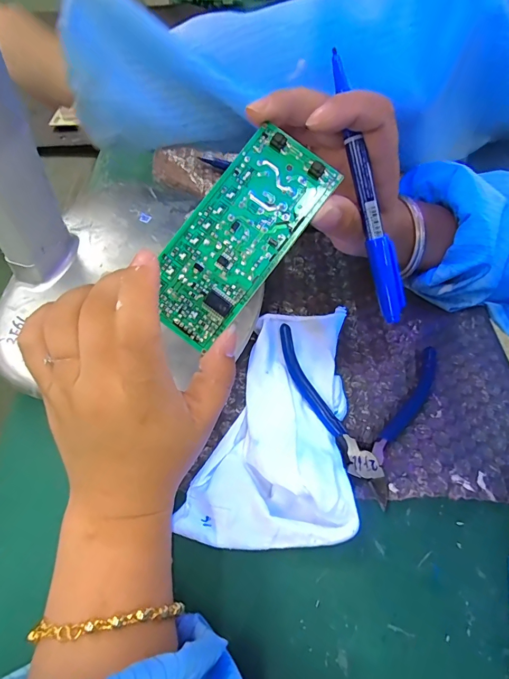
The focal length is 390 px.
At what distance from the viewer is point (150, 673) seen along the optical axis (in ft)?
0.440

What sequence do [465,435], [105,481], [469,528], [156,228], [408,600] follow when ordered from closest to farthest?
1. [105,481]
2. [408,600]
3. [469,528]
4. [465,435]
5. [156,228]

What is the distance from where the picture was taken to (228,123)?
25.3 centimetres

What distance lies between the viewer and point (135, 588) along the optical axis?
0.161 metres

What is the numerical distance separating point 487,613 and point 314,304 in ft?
0.702

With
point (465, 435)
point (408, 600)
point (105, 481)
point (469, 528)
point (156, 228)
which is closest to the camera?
point (105, 481)

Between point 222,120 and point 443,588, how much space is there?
0.305 meters

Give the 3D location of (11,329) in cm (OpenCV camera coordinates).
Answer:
(-14.4, -0.6, 23.0)

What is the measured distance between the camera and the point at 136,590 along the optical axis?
0.527 ft

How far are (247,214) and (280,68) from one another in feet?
0.384

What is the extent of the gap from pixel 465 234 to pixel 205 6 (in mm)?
670

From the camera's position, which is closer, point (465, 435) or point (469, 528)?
point (469, 528)

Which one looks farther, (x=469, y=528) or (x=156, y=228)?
(x=156, y=228)

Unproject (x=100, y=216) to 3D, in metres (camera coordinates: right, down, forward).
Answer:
(-0.110, -0.088, 0.276)

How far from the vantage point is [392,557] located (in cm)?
21.3

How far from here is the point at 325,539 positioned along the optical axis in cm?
20.3

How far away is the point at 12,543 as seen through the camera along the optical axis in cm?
21.1

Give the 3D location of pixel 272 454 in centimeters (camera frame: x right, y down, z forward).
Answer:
(1.0, 6.5, 22.0)

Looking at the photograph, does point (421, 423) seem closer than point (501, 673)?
No

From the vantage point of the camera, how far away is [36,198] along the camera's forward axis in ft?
0.688

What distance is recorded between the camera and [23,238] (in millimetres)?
213

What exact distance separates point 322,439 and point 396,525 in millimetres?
63

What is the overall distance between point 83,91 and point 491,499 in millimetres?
347
